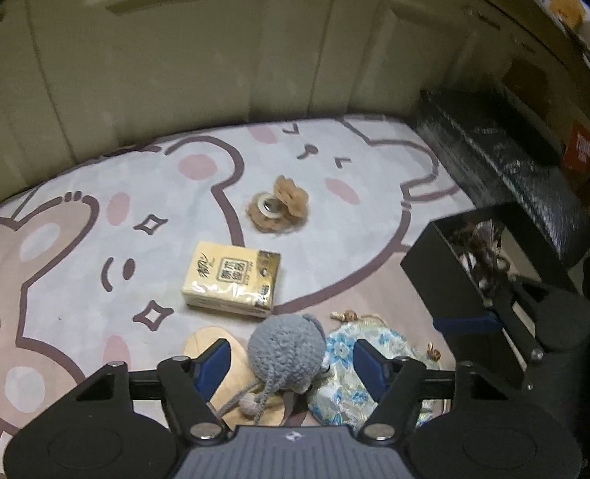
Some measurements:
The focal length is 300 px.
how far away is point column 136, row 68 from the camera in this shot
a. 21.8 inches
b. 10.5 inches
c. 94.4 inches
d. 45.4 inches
b
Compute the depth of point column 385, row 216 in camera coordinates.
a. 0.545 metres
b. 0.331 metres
b
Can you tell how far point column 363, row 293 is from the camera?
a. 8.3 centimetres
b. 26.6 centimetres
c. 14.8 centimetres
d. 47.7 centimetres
b
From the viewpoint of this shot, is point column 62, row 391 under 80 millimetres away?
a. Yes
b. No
b
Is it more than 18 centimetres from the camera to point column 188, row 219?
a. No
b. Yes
b
